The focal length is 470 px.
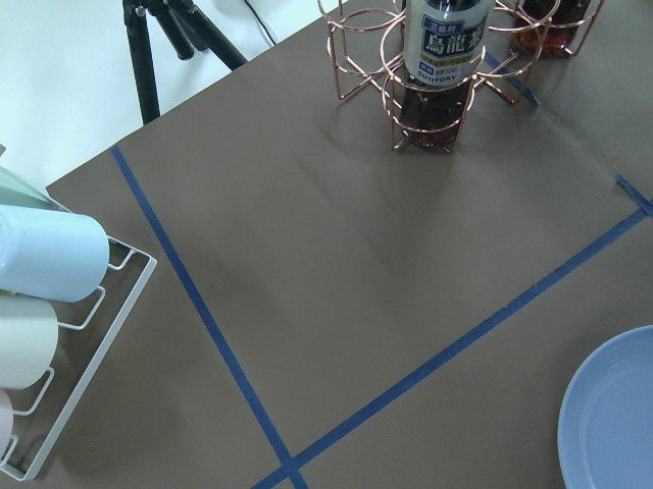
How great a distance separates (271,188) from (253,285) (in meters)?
0.106

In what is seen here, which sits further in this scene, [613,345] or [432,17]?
[613,345]

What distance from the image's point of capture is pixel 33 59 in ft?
4.038

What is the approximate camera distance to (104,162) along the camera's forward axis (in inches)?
21.14

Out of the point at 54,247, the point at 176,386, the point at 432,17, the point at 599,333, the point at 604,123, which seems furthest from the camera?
the point at 604,123

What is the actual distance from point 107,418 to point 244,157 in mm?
290

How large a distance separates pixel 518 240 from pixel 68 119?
1113mm

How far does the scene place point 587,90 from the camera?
491 mm

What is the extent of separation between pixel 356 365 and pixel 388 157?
8.42 inches

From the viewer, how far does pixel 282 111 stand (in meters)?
0.530

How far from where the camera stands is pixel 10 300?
0.360 metres

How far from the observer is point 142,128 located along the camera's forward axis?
546mm

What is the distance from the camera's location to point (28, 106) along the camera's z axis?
3.872 ft

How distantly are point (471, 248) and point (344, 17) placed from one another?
1.048 ft

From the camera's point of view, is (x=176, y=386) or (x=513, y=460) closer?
(x=513, y=460)

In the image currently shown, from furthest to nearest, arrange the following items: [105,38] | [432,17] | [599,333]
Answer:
[105,38] > [599,333] > [432,17]

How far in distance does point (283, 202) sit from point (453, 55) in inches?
8.55

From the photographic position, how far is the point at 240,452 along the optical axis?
411 mm

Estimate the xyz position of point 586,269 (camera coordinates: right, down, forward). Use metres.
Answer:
(0.234, 0.020, 0.428)

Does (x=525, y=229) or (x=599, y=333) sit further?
(x=525, y=229)

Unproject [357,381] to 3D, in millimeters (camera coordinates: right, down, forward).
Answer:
(27, 119, 420)

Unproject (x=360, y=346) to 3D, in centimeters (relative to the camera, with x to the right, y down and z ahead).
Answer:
(3.0, 9.0, 43.0)

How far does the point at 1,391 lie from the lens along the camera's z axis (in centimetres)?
36.6
